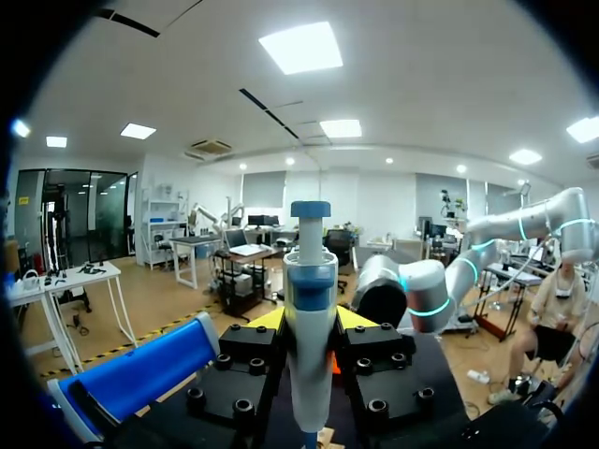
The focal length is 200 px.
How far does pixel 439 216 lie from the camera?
4.58 m

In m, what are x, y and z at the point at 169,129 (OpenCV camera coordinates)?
(-2.331, -1.751, 2.369)

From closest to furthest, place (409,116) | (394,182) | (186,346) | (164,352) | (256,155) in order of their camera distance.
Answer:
1. (164,352)
2. (186,346)
3. (409,116)
4. (256,155)
5. (394,182)

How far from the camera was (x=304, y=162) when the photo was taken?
473.6 centimetres

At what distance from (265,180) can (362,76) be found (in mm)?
4822

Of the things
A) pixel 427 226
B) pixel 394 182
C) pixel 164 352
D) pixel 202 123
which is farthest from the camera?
pixel 394 182

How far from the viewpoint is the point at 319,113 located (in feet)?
7.89

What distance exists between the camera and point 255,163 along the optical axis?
15.534 feet

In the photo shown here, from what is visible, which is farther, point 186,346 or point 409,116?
point 409,116

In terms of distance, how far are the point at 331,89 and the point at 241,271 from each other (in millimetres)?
2780

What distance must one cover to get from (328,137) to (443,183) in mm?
3559

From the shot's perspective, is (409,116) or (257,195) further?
(257,195)

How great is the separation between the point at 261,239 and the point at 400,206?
3.93 metres

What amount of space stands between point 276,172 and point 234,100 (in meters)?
3.83

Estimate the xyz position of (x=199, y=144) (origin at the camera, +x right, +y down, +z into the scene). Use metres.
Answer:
(-2.210, -1.811, 3.279)

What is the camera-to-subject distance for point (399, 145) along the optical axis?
3.21 m

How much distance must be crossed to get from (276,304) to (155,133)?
3.50 metres

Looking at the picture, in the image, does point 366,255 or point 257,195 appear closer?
point 366,255

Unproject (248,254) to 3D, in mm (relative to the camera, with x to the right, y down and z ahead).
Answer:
(-646, 222, 2041)

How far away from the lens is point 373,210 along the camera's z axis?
5.04 meters

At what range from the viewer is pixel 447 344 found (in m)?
1.41

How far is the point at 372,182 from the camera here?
5.00 m

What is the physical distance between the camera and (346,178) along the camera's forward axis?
16.834ft
